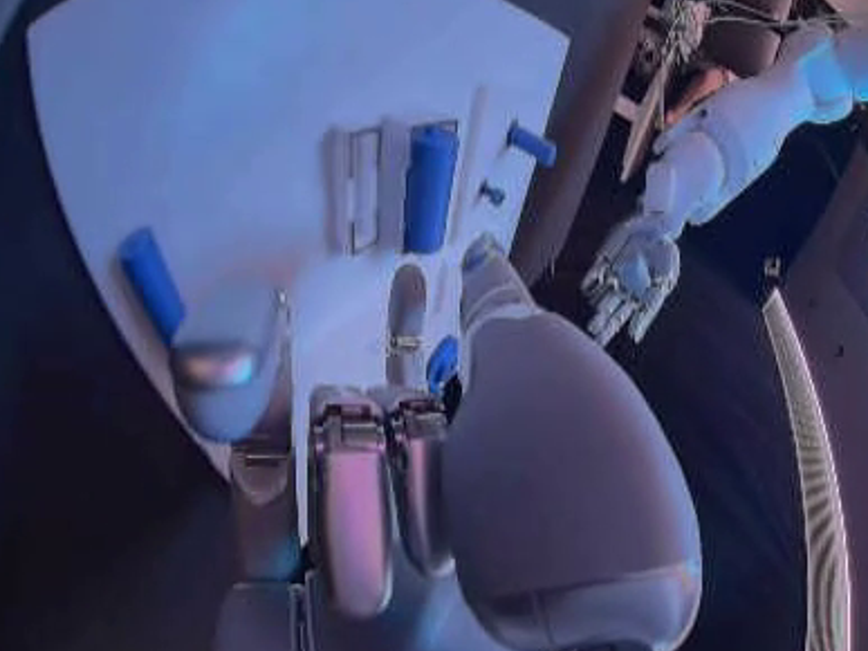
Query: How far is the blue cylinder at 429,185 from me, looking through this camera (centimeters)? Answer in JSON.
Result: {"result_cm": 15.8}
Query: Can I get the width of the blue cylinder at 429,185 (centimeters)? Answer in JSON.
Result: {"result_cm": 2.6}
